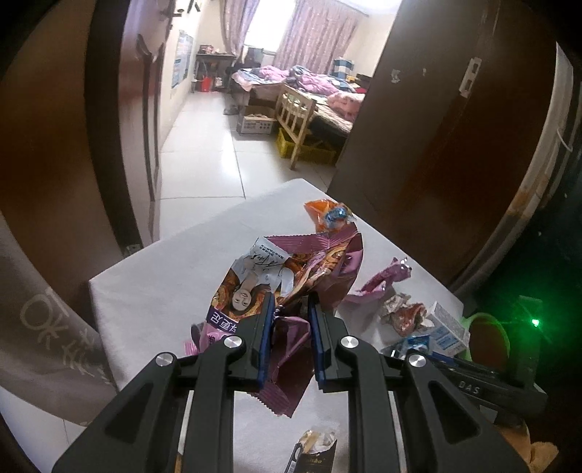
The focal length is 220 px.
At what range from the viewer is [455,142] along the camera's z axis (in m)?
0.413

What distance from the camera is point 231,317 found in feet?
0.421

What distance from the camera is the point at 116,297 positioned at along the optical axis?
24.6cm

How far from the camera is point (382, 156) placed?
84.5 centimetres

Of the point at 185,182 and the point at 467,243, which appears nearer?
the point at 467,243

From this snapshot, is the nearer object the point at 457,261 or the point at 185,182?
the point at 457,261

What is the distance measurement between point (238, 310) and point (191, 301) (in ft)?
0.621

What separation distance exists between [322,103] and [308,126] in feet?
2.755

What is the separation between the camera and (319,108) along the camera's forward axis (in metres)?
1.701

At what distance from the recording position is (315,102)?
122.6cm

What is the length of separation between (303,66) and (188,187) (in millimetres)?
4038

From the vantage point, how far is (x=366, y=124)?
909 mm

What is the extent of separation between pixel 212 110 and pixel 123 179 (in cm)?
259.1

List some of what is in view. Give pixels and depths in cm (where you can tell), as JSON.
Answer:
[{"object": "white bench", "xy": [152, 284], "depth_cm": 28.0}, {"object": "purple snack bag", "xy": [287, 276]}, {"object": "dark packet", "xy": [312, 451]}]

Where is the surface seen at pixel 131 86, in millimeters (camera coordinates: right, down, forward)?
(-362, -361, 317)

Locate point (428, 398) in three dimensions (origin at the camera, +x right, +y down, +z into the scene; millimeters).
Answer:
(41, 45, 44)

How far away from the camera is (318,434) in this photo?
19.4 cm

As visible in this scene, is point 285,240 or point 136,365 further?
point 136,365
